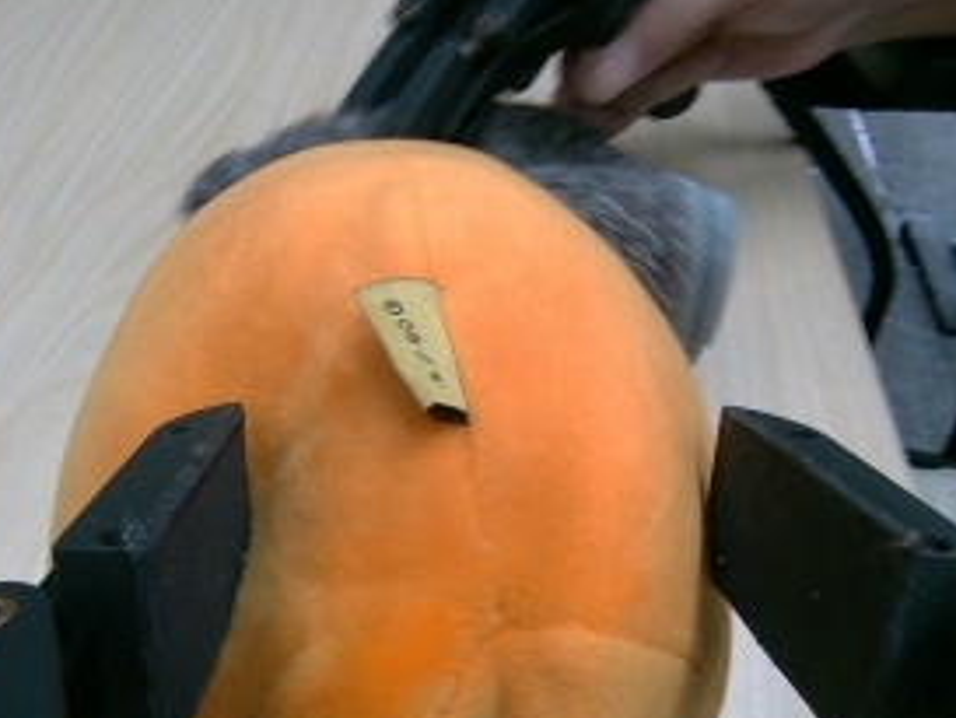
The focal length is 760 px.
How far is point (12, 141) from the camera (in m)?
0.32
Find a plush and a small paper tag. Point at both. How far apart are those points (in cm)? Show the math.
Plush: pixel (407, 548), depth ≈ 8.8 cm
Small paper tag: pixel (414, 344), depth ≈ 9.0 cm
Offset in the image plane ≈ 2.4 cm
Depth offset = 9.0 - 8.8 = 0.2 cm
Total distance = √(offset in the image plane² + depth offset²) = √(2.4² + 0.2²) = 2.4 cm
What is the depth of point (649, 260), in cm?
16.9
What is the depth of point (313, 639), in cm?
8.8
